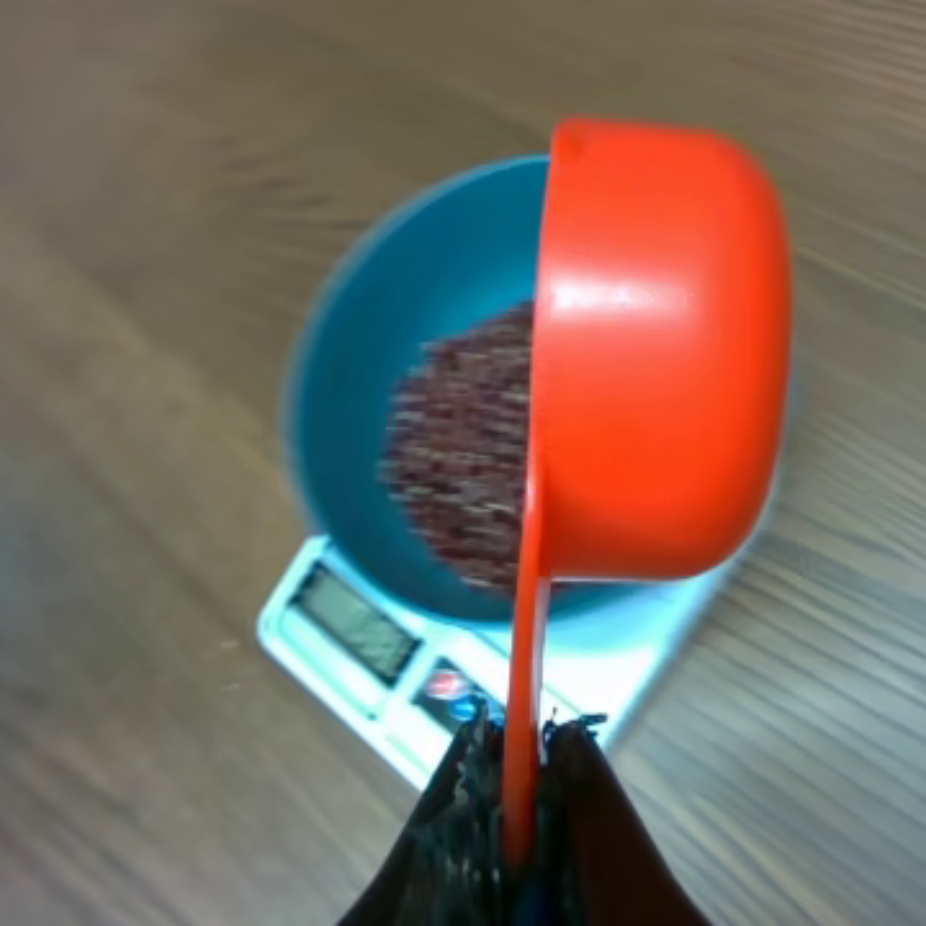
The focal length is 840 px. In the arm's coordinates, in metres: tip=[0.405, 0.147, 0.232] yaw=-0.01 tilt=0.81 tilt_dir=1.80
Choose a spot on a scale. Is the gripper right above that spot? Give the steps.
Scale: pixel (392, 667)
Spot straight below the gripper: (695, 765)
Gap right in the picture: about -0.118 m
Gap up in the picture: about 0.036 m
Picture right, in the arm's axes = (cos(yaw), sin(yaw)) = (cos(-0.01), sin(-0.01)) = (1.000, -0.010)
Picture up, in the arm's axes = (-sin(yaw), cos(yaw)) = (0.010, 1.000)
Move = gap right * picture right + gap up * picture up = -0.118 * (1.000, -0.010) + 0.036 * (0.010, 1.000) = (-0.118, 0.037) m
New position = tip + move = (0.405, 0.147) + (-0.118, 0.037) = (0.287, 0.184) m
Distance to move = sqrt((-0.118)^2 + 0.037^2) = 0.124 m
Lined up (within 0.02 m)? 0.124 >= 0.02, so no
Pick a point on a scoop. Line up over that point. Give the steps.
Scoop: pixel (662, 294)
Spot straight below the gripper: (695, 765)
Gap right in the picture: about 0.017 m, after correcting for the viewing angle (in raw pixels, the point is left of the landing spot)
Gap up in the picture: about 0.050 m
Picture right, in the arm's axes = (cos(yaw), sin(yaw)) = (cos(-0.01), sin(-0.01)) = (1.000, -0.010)
Picture up, in the arm's axes = (-sin(yaw), cos(yaw)) = (0.010, 1.000)
Move = gap right * picture right + gap up * picture up = 0.017 * (1.000, -0.010) + 0.050 * (0.010, 1.000) = (0.018, 0.050) m
New position = tip + move = (0.405, 0.147) + (0.018, 0.050) = (0.423, 0.197) m
Distance to move = sqrt(0.018^2 + 0.050^2) = 0.053 m
Lined up already (within 0.02 m)? 0.053 >= 0.02, so no
